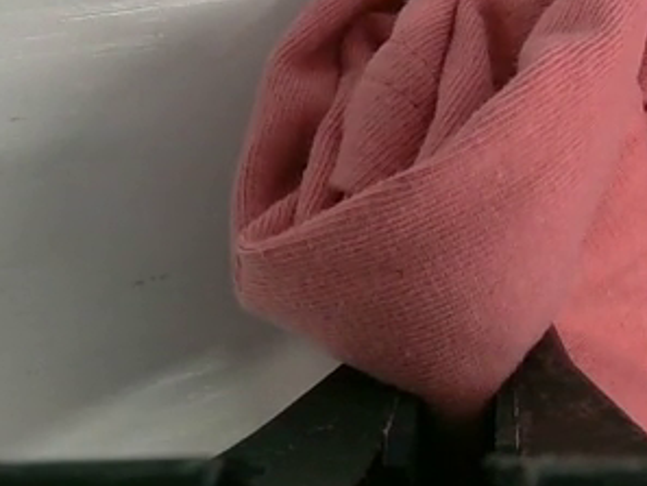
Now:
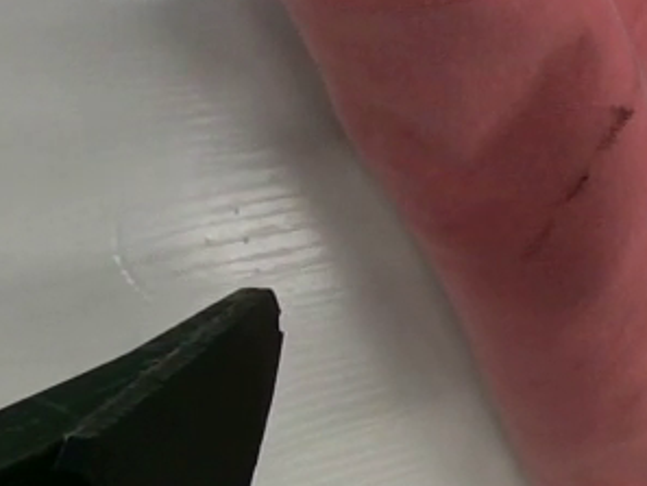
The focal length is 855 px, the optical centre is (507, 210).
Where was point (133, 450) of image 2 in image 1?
on the gripper
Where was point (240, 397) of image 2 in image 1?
on the gripper
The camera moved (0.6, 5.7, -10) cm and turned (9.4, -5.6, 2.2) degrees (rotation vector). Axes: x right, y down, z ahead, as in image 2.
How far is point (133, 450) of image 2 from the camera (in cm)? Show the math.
Match in image 1: it moves with the camera, so can't triangulate
Depth by eye ≈ 9.3 cm
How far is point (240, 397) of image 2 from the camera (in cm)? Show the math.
Match in image 1: it moves with the camera, so can't triangulate
Depth by eye ≈ 12.9 cm
